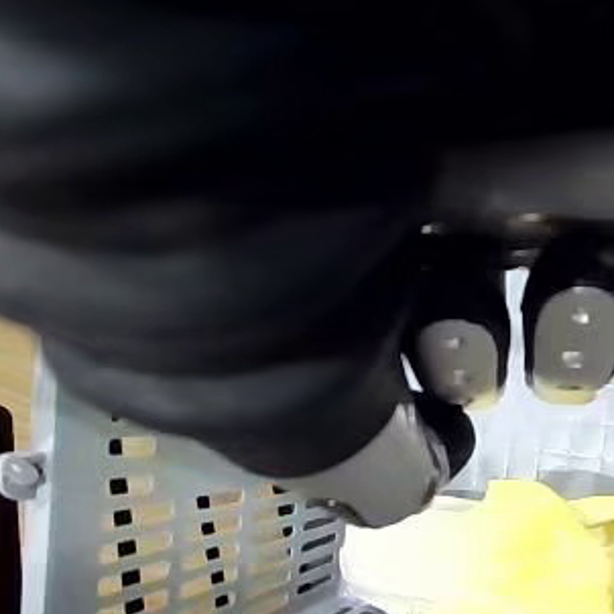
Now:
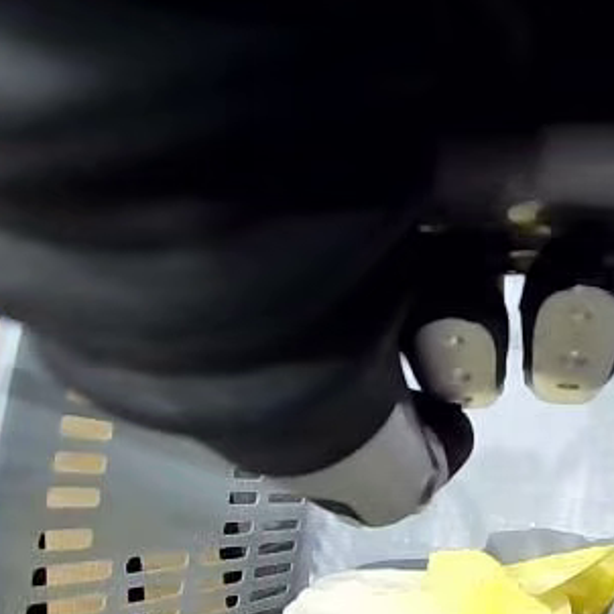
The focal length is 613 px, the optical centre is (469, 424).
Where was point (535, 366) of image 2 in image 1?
on the gripper
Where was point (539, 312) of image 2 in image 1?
on the gripper
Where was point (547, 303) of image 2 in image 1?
on the gripper
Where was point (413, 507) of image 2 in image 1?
on the gripper
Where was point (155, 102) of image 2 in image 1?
on the gripper
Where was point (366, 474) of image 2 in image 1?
on the gripper
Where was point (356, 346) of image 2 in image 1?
on the gripper
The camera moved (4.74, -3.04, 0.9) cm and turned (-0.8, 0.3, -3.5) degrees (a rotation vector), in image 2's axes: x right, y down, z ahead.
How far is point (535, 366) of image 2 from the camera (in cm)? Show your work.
Same point in image 1: it moves with the camera, so can't triangulate
Depth ≈ 9.2 cm
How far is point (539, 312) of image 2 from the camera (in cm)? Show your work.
Same point in image 1: it moves with the camera, so can't triangulate
Depth ≈ 8.2 cm
